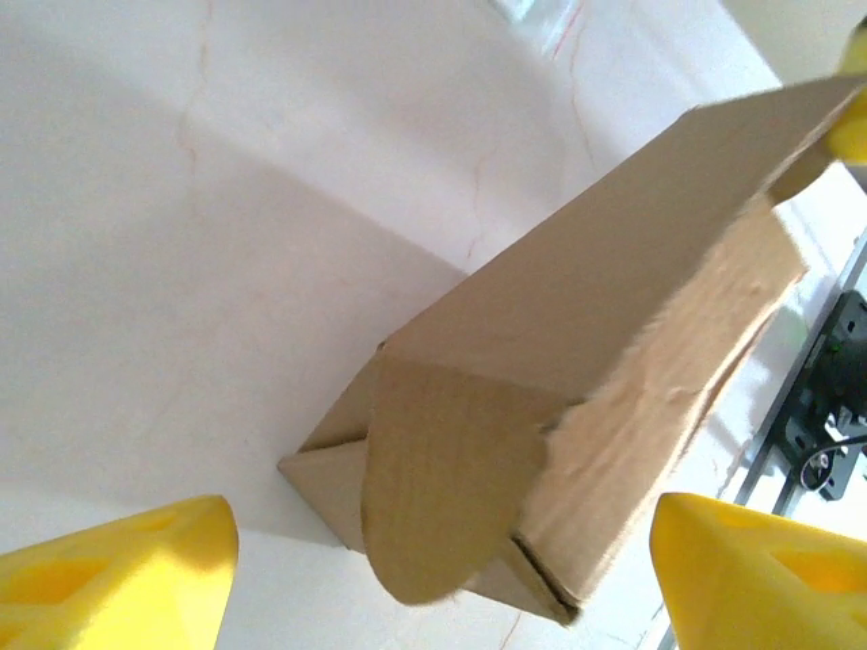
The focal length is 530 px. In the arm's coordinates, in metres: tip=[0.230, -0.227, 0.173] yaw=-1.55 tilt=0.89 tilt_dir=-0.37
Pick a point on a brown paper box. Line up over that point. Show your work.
Brown paper box: pixel (492, 457)
Where the gripper would land: (443, 522)
Gap right in the picture ≈ -0.002 m
Gap up in the picture ≈ 0.009 m
Picture right, in the arm's axes = (cos(yaw), sin(yaw)) = (cos(-1.55), sin(-1.55)) = (0.021, -1.000)
Picture up, in the arm's axes = (-sin(yaw), cos(yaw)) = (1.000, 0.021)
Move = gap right · picture right + gap up · picture up = -0.002 · (0.021, -1.000) + 0.009 · (1.000, 0.021) = (0.009, 0.002) m
New position = tip + move = (0.230, -0.227) + (0.009, 0.002) = (0.239, -0.225) m
Distance to move = √(0.009² + 0.002²) = 0.009 m
Already lined up (within 0.02 m)? 0.009 < 0.02, so yes
